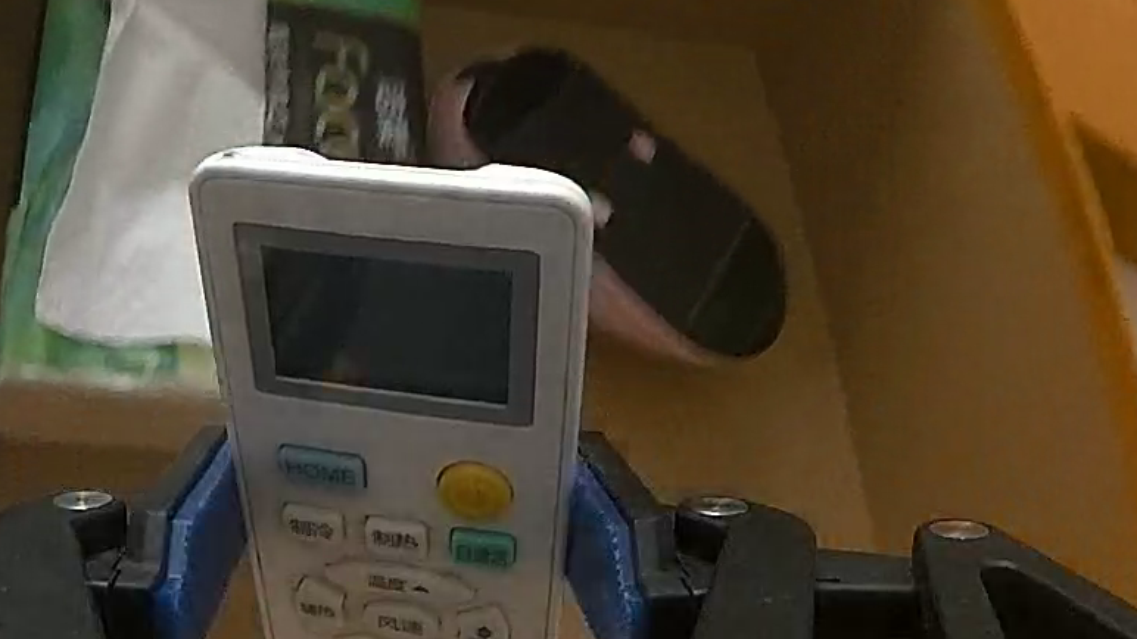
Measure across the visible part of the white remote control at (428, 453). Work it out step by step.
Actual span ≈ 3.7 cm
Edge pixels: (236, 453), (575, 453)
Span in the image = 575 - 236 = 339 px
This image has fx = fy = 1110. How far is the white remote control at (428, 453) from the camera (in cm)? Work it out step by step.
Depth = focal length · actual span / span in the image = 1110 · 3.7 / 339 = 12.1 cm
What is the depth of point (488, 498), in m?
0.12
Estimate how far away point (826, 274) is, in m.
0.32
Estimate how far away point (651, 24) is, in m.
0.33
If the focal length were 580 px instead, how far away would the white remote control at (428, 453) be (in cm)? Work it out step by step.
Depth = focal length · actual span / span in the image = 580 · 3.7 / 339 = 6.3 cm
